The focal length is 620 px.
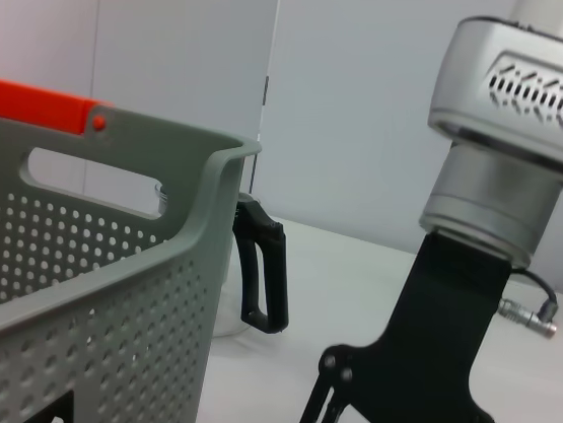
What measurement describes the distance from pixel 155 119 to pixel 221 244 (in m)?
0.100

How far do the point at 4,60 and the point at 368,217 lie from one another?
0.551 m

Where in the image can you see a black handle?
(263, 270)

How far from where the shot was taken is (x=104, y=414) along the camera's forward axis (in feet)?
0.805

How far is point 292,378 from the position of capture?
47.5cm

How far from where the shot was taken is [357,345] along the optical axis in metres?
0.551

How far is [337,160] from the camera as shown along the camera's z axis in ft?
2.924

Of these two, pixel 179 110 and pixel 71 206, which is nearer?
pixel 71 206

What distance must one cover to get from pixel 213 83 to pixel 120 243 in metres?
0.427

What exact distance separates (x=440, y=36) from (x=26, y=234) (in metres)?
0.602

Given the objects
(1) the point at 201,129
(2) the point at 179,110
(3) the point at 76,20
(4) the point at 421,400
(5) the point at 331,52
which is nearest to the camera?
(4) the point at 421,400

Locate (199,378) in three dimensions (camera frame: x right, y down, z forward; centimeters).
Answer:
(-4.4, 9.0, 33.2)

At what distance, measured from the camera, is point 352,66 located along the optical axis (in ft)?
2.803

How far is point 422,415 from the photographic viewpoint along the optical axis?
295 millimetres

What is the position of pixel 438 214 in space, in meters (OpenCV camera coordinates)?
(0.075, 0.001, 0.295)

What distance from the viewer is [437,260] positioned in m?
0.296

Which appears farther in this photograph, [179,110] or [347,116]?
[347,116]

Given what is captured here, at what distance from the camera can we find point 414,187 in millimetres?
866
